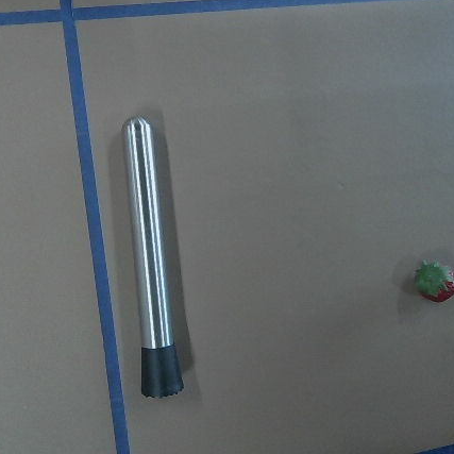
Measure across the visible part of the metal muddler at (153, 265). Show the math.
True size ~ 20.7 cm
Edge pixels: (143, 119), (162, 395)
Size in the image = sqrt((162 - 143)**2 + (395 - 119)**2) = 277 px
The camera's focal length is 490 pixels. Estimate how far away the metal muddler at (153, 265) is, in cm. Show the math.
Distance from the camera = focal length * true size / size in the image = 490 * 20.7 / 277 = 36.6 cm
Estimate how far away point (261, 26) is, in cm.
40.8
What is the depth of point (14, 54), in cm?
37.7
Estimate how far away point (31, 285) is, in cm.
37.4
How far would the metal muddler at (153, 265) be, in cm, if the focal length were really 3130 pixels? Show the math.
Distance from the camera = focal length * true size / size in the image = 3130 * 20.7 / 277 = 233.9 cm
